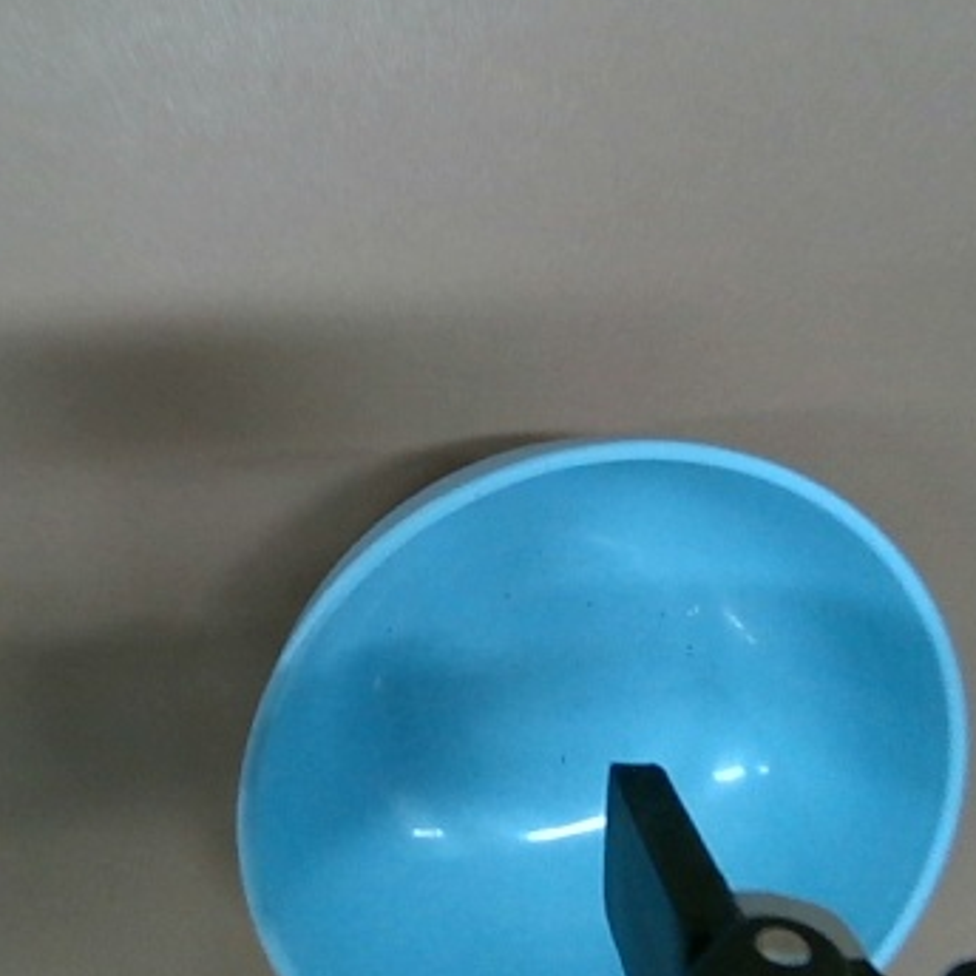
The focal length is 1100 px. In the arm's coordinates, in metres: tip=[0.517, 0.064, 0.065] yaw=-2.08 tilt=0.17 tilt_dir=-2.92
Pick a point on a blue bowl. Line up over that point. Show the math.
Blue bowl: at (645, 622)
Where the gripper would land: (291, 699)
Error right in the image: about 0.077 m
Error up in the image: about -0.006 m (measured parallel to the ground, though from here the point appears above the landing spot)
Image right, in the arm's axes = (cos(yaw), sin(yaw)) = (cos(-2.08), sin(-2.08)) = (-0.487, -0.873)
Image up, in the arm's axes = (-sin(yaw), cos(yaw)) = (0.873, -0.487)
Move = error right * image right + error up * image up = 0.077 * (-0.487, -0.873) + (-0.006) * (0.873, -0.487) = (-0.043, -0.064) m
New position = tip + move = (0.517, 0.064) + (-0.043, -0.064) = (0.474, 0.000) m
Length of the move = sqrt((-0.043)^2 + (-0.064)^2) = 0.077 m
Lined up to begin with (within 0.02 m)? 0.077 >= 0.02, so no
